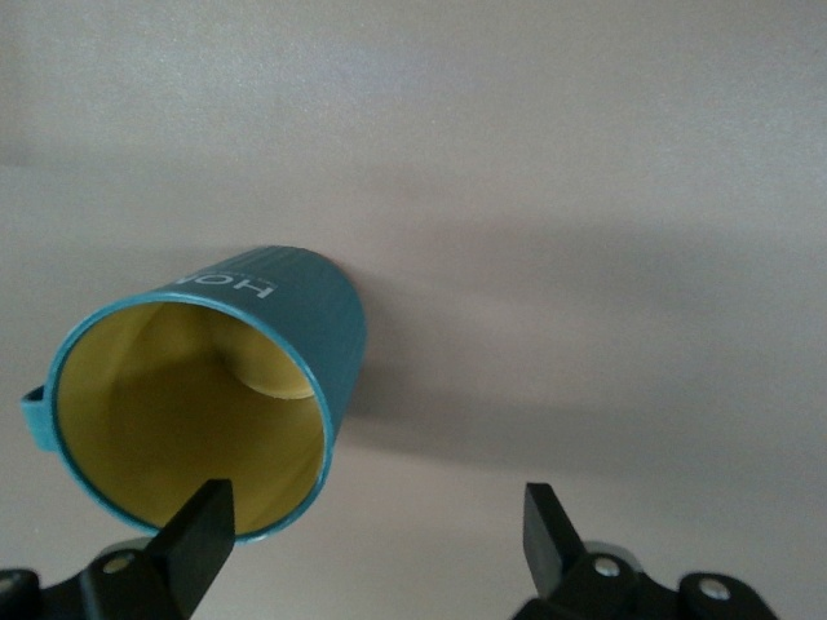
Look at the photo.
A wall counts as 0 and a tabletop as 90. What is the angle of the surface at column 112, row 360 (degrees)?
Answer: 3 degrees.
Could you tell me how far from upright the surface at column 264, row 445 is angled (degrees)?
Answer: 9 degrees.
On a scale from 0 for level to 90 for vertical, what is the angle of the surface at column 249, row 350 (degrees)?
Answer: 1 degree.
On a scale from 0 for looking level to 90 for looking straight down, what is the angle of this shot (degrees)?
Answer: 74 degrees.
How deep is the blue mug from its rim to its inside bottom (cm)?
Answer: 9.5 cm.
